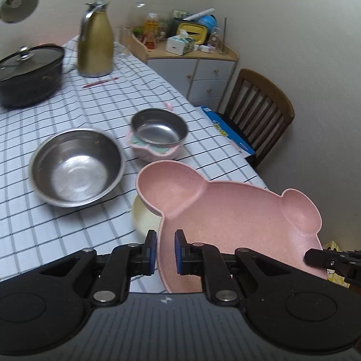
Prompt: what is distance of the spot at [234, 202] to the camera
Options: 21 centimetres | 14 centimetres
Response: 21 centimetres

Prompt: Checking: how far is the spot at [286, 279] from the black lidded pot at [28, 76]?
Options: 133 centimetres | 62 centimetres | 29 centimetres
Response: 62 centimetres

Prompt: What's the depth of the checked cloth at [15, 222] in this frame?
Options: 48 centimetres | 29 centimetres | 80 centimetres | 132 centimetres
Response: 29 centimetres

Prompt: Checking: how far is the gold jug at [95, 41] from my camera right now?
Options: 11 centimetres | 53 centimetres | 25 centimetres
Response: 53 centimetres

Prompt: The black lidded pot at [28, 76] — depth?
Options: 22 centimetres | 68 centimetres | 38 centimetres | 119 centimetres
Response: 38 centimetres

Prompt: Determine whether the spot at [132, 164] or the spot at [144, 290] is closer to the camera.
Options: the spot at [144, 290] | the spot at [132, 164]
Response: the spot at [144, 290]

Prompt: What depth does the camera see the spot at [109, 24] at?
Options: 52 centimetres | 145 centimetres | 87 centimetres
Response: 52 centimetres

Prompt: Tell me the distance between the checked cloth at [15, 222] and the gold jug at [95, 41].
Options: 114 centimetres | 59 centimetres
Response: 59 centimetres

